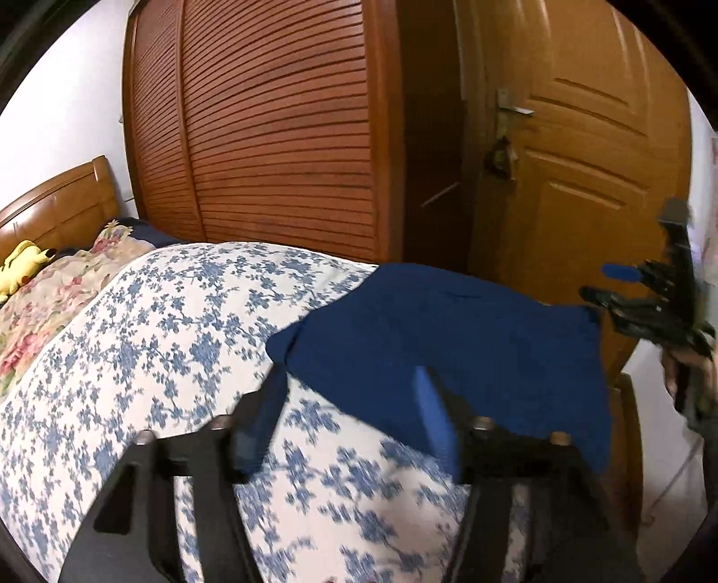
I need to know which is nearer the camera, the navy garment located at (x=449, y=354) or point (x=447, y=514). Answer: point (x=447, y=514)
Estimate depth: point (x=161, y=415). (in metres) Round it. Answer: approx. 0.28 metres
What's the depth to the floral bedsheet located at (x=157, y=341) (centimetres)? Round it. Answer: approx. 37 centimetres
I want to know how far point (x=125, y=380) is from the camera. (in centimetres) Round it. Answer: approx. 31 centimetres
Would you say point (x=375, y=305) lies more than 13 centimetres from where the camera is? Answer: yes
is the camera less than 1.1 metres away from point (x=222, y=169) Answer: yes
